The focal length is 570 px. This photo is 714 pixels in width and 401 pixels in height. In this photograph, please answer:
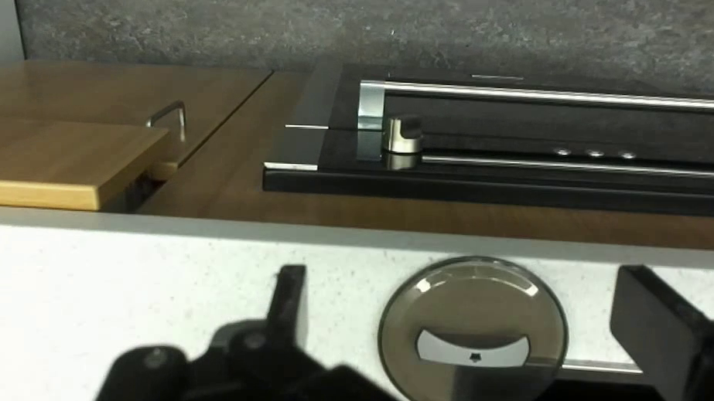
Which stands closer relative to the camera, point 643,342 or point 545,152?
point 643,342

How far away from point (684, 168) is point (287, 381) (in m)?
0.51

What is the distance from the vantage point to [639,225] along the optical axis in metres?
0.43

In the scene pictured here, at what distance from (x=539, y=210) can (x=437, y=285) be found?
16.0 centimetres

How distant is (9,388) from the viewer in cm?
36.8

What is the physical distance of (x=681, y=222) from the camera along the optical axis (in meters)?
0.44

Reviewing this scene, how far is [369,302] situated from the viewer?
341 millimetres

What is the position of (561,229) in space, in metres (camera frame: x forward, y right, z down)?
(0.409, 0.147, 0.021)

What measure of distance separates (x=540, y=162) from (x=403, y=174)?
12.8 centimetres

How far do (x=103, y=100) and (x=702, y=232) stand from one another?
687 mm

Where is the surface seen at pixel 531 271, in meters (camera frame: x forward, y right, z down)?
(0.326, 0.100, 0.041)

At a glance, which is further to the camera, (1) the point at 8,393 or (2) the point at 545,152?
(2) the point at 545,152

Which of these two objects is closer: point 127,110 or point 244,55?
point 127,110

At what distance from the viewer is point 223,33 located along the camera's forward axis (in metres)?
1.10

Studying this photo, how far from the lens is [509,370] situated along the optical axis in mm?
347

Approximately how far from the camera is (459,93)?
22.43 inches

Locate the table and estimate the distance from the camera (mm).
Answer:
(45, 334), 352 mm

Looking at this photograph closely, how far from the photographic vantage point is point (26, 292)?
1.113ft
